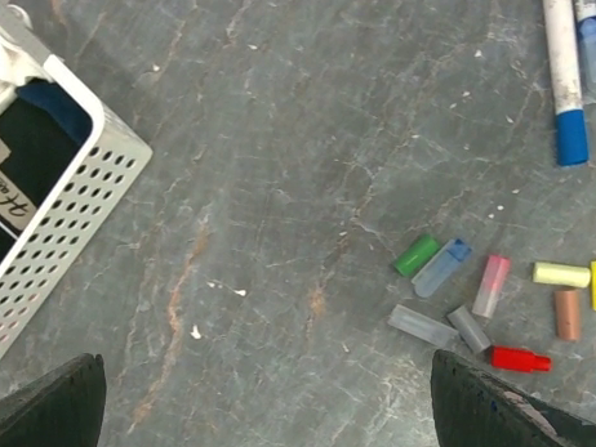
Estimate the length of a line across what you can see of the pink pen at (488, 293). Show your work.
Actual size ≈ 3.9 cm
Endpoints: (481, 315), (501, 257)
Size in pixels = √((501 - 481)² + (315 - 257)²) = 61 px
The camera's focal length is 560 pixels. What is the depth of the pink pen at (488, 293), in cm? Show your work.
Depth = focal length · actual size / size in pixels = 560 · 3.9 / 61 = 35.8 cm
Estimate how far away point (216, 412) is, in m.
0.42
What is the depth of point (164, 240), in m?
0.43
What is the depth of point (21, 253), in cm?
38.0
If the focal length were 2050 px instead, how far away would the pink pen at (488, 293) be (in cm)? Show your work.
Depth = focal length · actual size / size in pixels = 2050 · 3.9 / 61 = 131.1 cm
